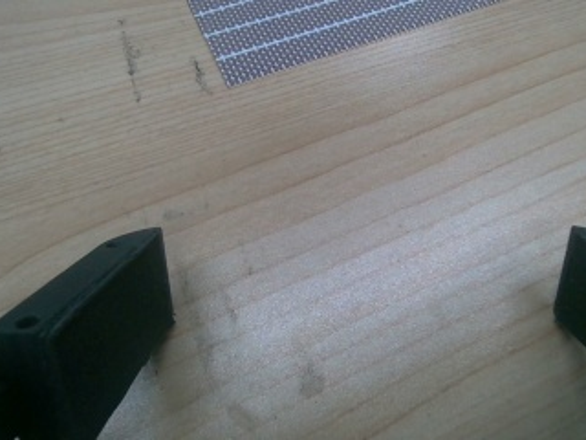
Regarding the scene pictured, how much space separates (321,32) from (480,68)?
0.185 ft

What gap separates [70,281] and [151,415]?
0.043 metres

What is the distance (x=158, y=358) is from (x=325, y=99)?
89 millimetres

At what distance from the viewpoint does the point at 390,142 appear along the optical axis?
11.9cm

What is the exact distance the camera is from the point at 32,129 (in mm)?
130

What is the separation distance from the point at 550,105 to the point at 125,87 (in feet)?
0.455

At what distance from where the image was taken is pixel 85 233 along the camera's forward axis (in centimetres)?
11.3

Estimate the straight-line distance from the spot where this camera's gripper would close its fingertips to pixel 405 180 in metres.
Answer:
0.023

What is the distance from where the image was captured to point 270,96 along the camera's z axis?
0.424 feet

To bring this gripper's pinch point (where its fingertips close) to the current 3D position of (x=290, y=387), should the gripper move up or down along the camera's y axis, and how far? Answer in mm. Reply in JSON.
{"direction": "down", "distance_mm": 32}

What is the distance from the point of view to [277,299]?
0.331ft

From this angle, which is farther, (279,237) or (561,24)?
(561,24)

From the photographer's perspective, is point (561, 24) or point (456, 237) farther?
point (561, 24)

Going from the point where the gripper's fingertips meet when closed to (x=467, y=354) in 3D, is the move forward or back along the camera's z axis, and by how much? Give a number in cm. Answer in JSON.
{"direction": "back", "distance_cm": 2.0}

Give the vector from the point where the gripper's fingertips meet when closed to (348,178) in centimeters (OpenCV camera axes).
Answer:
(-0.2, -1.8, 0.3)

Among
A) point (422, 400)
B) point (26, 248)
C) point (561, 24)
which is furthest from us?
point (561, 24)

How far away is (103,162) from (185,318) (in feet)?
0.184

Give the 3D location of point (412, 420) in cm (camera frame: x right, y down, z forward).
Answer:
(2.7, 4.5, 8.7)

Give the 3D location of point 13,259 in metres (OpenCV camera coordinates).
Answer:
(-0.075, 0.011, 0.111)

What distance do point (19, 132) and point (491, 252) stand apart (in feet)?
0.479

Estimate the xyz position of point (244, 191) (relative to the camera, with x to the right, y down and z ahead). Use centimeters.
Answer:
(-1.4, -0.8, 11.5)

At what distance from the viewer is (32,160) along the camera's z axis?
0.409 feet

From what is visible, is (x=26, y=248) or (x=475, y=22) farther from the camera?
(x=475, y=22)

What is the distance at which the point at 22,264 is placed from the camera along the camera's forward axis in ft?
0.361

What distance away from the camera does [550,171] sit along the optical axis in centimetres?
11.1

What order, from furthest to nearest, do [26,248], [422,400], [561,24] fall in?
[561,24] → [26,248] → [422,400]

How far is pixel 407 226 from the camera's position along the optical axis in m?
0.107
